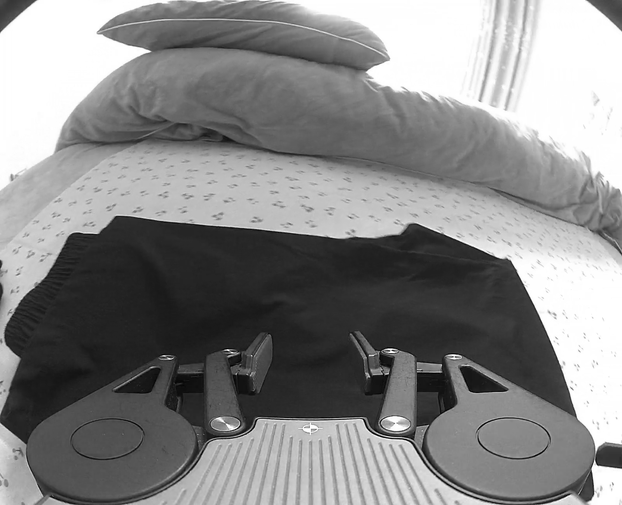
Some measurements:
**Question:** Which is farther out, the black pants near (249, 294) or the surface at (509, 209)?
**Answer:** surface at (509, 209)

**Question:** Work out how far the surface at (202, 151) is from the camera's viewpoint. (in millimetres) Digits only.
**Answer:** 474

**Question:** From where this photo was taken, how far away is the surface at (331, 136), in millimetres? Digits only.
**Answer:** 463

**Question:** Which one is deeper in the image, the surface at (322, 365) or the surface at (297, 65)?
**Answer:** surface at (297, 65)

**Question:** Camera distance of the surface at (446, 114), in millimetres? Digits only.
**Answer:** 455

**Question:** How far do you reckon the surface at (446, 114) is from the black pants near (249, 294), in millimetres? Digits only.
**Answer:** 502

